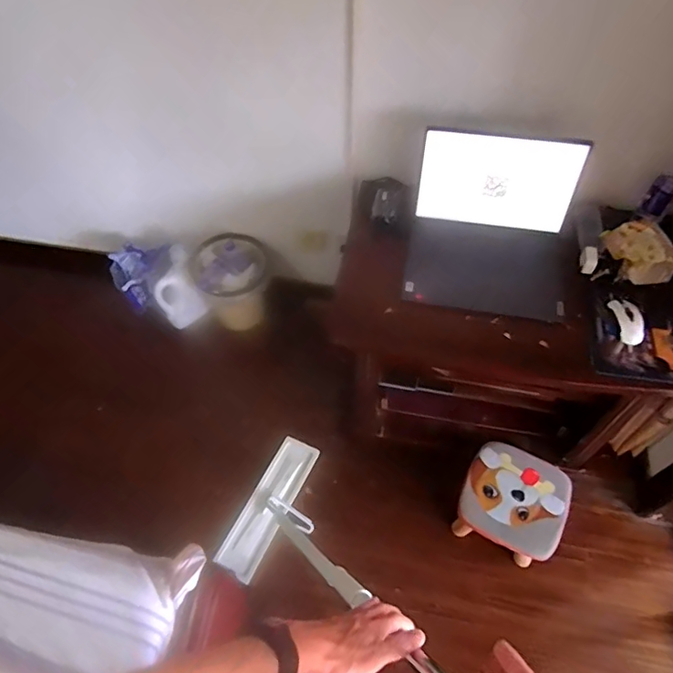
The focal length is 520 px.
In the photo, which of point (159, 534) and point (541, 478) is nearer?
point (541, 478)

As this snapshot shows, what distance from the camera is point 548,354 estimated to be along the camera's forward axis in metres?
1.134

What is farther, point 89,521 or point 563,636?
point 89,521

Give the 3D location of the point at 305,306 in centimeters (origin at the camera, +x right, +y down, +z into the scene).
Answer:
(-9.6, -9.3, 162.2)

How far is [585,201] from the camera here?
1.193 metres

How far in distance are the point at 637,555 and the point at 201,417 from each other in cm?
134.3

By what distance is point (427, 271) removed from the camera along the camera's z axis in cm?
124.6

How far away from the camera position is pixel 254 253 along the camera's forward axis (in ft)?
5.246

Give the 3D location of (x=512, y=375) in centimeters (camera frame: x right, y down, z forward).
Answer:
(40.8, 9.0, 119.9)

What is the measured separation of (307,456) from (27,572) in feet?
2.333

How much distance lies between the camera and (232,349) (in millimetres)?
1730

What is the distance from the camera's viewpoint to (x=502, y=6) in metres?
0.997

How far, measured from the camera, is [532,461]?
1354 mm

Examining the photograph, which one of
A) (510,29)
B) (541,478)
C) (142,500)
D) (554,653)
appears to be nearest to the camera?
(510,29)

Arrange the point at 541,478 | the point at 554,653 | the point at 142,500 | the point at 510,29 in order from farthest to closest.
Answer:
the point at 142,500
the point at 554,653
the point at 541,478
the point at 510,29

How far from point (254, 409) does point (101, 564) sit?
0.664 meters

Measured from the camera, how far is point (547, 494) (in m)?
1.305

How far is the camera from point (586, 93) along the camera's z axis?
1.039m

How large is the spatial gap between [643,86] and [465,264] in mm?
486

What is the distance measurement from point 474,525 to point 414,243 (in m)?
0.731

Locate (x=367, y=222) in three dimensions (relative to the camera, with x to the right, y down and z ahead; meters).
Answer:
(0.076, -0.286, 1.296)

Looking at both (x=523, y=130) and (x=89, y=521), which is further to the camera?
(x=89, y=521)

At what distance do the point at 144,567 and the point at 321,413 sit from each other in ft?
2.014
